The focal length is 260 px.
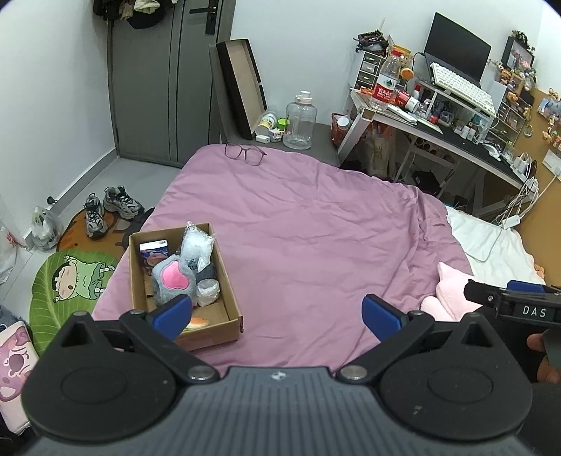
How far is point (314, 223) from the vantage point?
25.47 inches

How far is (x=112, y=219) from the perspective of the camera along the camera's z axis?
3.713 ft

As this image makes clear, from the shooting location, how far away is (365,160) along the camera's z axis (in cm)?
120.5

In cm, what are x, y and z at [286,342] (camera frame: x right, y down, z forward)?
(1.7, 18.8, 42.4)

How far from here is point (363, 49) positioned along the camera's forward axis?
86.9cm

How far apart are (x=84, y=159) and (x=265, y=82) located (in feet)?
3.77

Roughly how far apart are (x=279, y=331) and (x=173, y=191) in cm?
45.4

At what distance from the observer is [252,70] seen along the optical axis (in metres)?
1.08

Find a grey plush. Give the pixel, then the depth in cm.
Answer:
(172, 281), 39.0 cm

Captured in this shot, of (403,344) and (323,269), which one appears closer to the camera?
(403,344)

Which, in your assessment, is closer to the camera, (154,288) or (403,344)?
(403,344)

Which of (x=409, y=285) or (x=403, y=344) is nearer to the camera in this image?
(x=403, y=344)

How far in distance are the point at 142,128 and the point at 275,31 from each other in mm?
998

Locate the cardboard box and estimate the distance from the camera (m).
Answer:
(224, 281), 0.412 m

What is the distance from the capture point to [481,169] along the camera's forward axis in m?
1.18

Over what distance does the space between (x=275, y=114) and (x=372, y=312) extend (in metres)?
1.15

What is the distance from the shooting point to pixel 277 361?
399mm

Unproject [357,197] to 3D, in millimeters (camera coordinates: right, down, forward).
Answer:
(238, -107, 748)

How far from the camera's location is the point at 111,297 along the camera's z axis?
16.17 inches
